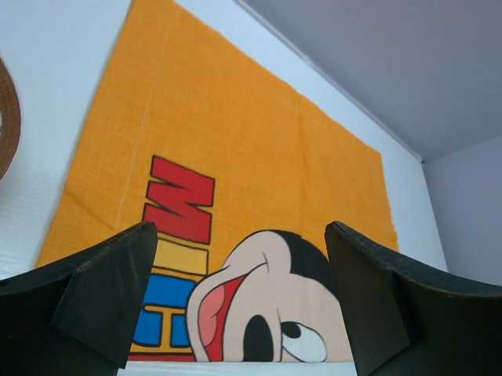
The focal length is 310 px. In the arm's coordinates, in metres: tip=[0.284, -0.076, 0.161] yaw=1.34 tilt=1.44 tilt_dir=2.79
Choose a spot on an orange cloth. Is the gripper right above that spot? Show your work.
Orange cloth: pixel (187, 113)
Where the gripper would land: (129, 280)
Offset right in the image: about 0.028 m
Offset up in the image: about 0.192 m
Image right, in the arm's axes = (cos(yaw), sin(yaw)) = (cos(1.34), sin(1.34)) = (0.229, 0.973)
Image up, in the arm's axes = (-sin(yaw), cos(yaw)) = (-0.973, 0.229)
Move = offset right * image right + offset up * image up = 0.028 * (0.229, 0.973) + 0.192 * (-0.973, 0.229) = (-0.180, 0.071) m
New position = tip + move = (0.284, -0.076) + (-0.180, 0.071) = (0.104, -0.005) m
Distance to move = sqrt((-0.180)^2 + 0.071^2) = 0.193 m
Lined up (within 0.02 m)? 0.193 >= 0.02, so no
